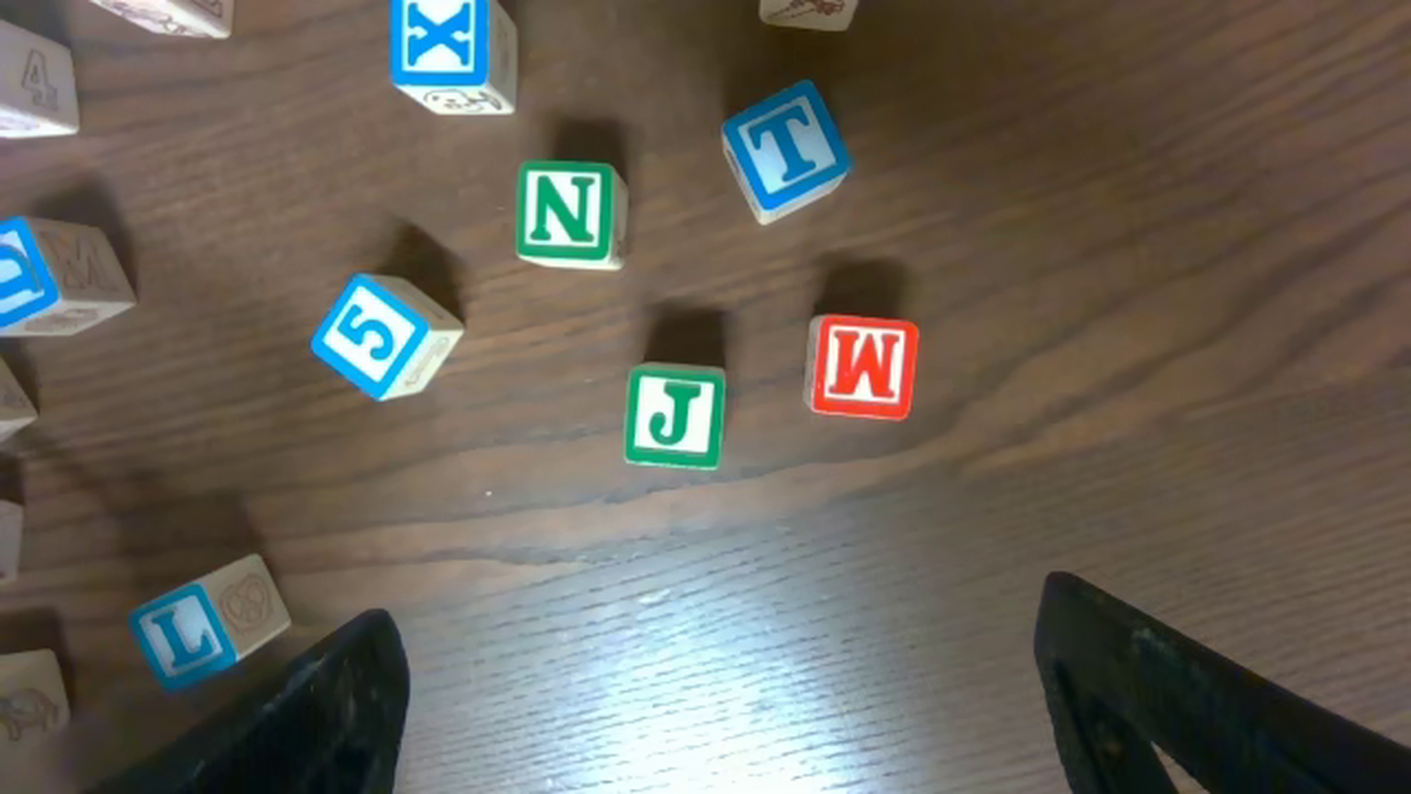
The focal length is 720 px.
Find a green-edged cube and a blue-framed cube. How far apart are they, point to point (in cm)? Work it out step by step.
Green-edged cube: at (673, 389), depth ≈ 22.2 cm
Blue-framed cube: at (785, 153), depth ≈ 21.4 cm
Gap in the image plane ≈ 7.8 cm
Depth gap = 22.2 − 21.4 = 0.8 cm
Total distance = √(gap in the image plane² + depth gap²) = √(7.8² + 0.8²) = 7.8 cm
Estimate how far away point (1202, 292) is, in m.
0.24
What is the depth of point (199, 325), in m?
0.26
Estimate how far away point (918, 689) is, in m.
0.26
